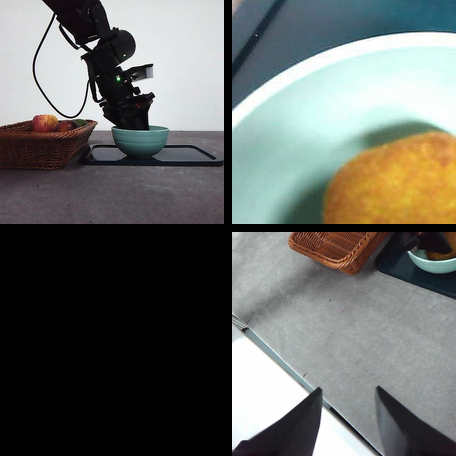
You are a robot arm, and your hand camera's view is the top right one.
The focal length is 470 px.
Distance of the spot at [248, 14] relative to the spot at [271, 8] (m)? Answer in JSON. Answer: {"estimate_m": 0.008}
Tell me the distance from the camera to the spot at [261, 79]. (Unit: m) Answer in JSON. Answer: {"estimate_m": 0.177}
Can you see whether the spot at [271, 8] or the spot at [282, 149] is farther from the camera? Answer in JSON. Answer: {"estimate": "spot at [271, 8]"}
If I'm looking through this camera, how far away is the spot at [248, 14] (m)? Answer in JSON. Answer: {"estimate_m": 0.182}
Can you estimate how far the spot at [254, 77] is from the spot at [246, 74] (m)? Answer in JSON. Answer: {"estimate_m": 0.003}
